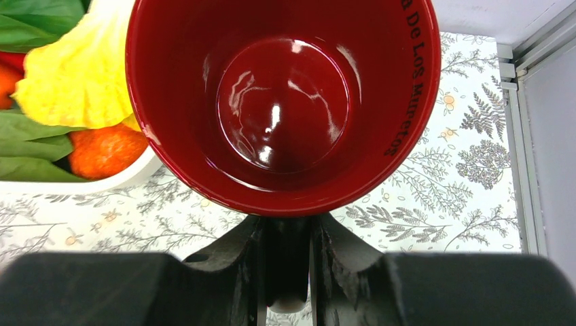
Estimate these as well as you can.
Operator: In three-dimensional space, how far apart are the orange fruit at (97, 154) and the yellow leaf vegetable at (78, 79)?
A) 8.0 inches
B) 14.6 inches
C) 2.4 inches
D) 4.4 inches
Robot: C)
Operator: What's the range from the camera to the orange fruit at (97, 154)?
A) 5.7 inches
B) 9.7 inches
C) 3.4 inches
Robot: B)
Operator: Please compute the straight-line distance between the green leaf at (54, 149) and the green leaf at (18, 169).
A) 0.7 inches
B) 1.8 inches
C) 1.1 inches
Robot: C)
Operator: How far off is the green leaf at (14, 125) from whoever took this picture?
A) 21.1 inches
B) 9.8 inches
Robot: B)
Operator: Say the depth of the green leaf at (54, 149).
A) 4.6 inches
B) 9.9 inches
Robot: B)
